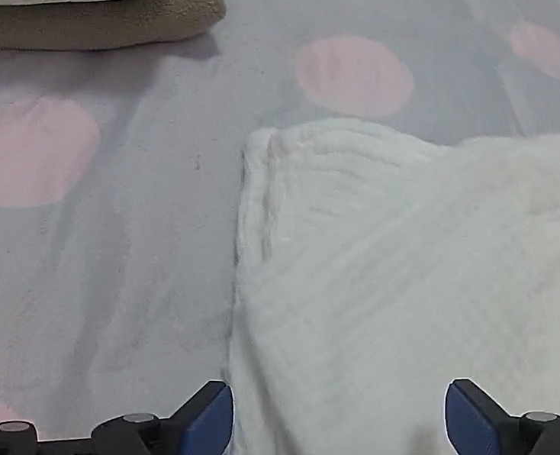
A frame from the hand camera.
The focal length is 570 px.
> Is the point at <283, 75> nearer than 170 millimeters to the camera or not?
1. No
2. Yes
1.
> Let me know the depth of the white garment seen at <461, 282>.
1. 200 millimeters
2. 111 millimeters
1.
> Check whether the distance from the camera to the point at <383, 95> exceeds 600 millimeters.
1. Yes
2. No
2.
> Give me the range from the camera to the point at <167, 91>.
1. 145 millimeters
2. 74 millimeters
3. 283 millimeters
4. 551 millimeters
3.
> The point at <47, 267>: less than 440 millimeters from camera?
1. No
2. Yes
2.
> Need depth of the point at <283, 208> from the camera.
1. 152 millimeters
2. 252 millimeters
2.
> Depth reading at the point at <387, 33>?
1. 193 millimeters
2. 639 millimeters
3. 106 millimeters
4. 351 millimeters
4.
